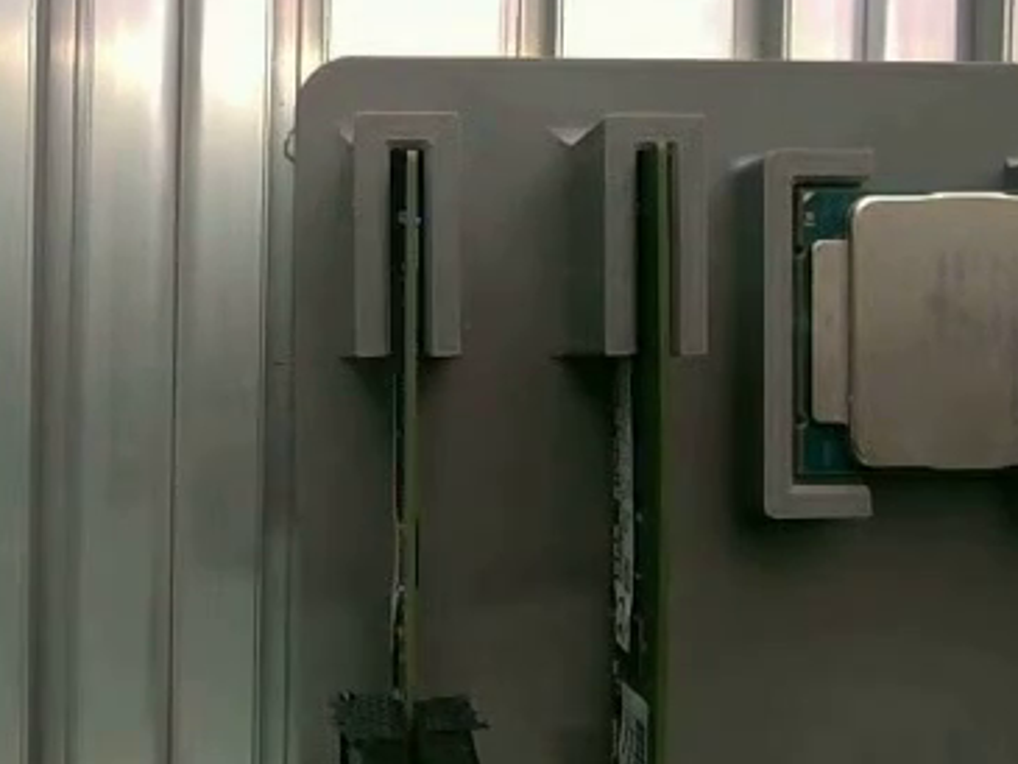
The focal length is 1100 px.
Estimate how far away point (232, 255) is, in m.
0.19
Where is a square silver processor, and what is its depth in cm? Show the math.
Pixel: (966, 305)
Endpoints: (967, 193), (967, 467)
Size in the image = 467 - 193 = 274 px
True size ~ 4.3 cm
Distance = focal length * true size / size in the image = 1100 * 4.3 / 274 = 17.3 cm
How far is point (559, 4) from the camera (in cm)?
18.9
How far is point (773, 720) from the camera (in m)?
0.18
